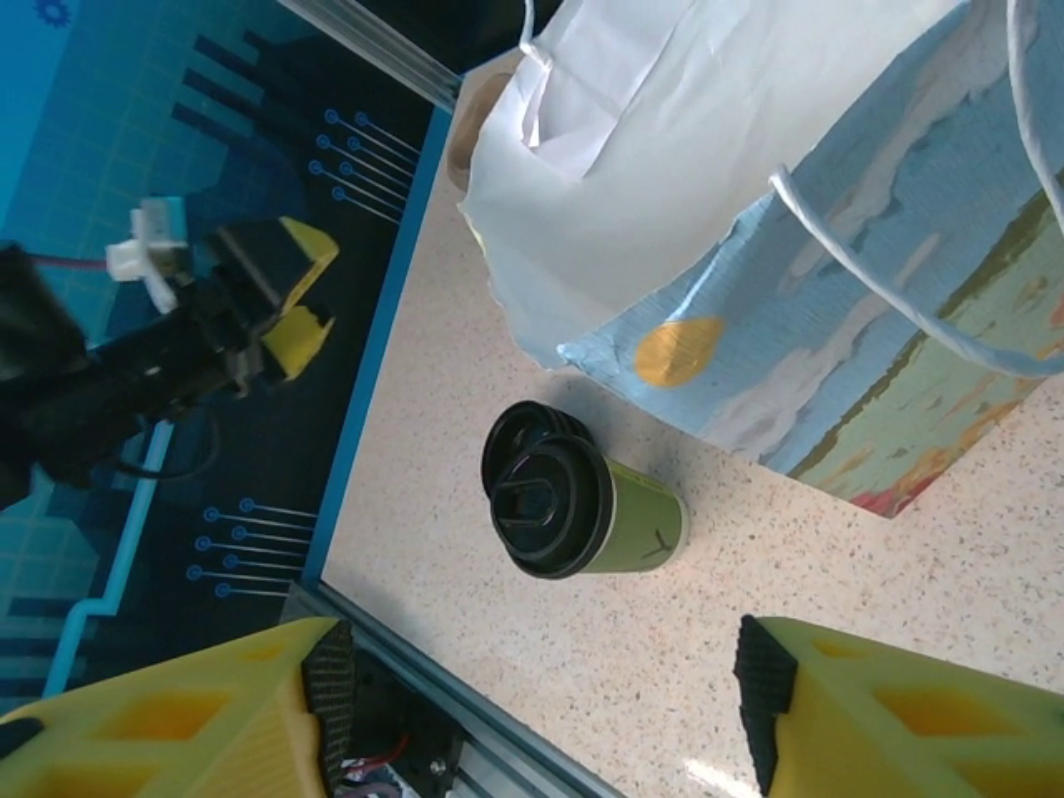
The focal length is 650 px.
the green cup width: 7.6 cm
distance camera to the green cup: 36.8 cm
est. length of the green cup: 13.2 cm
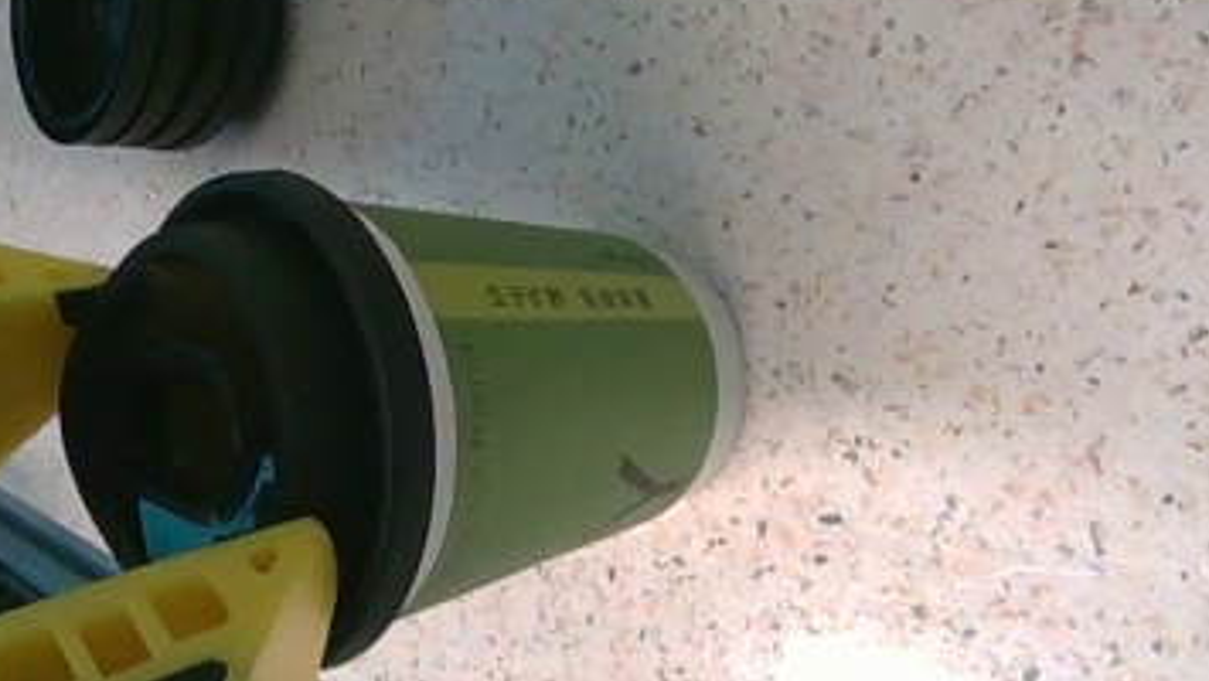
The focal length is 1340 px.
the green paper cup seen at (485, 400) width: 7.7 cm
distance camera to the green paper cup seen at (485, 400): 22.5 cm
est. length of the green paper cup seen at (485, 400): 13.0 cm
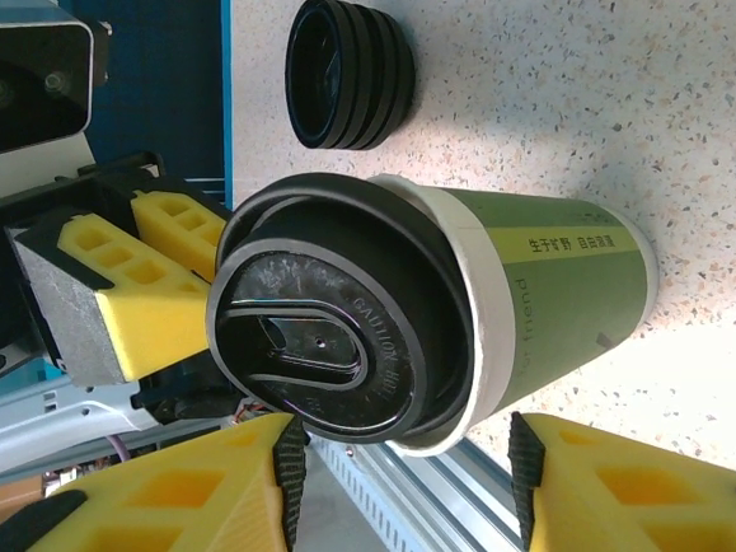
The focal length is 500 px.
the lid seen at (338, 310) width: 7.1 cm
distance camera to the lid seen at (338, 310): 12.5 cm
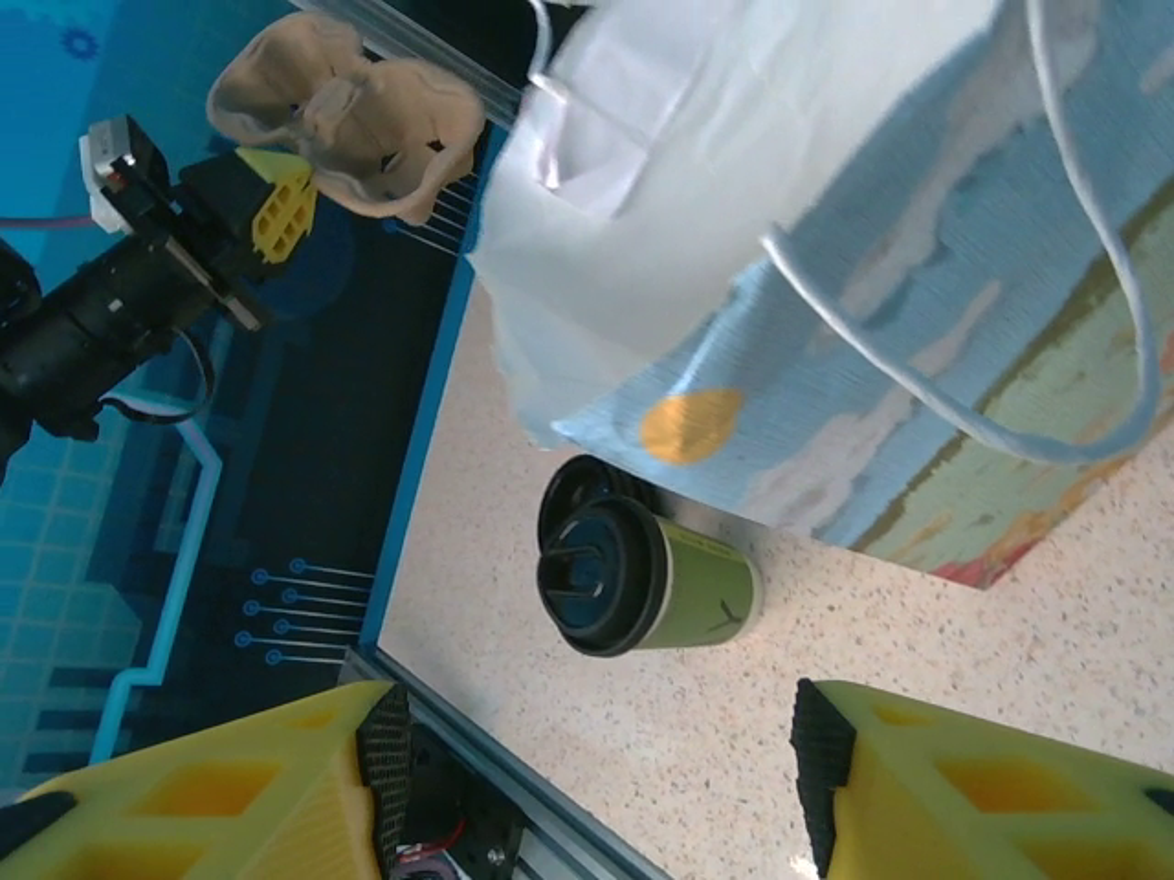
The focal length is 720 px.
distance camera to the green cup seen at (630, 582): 36.7 cm
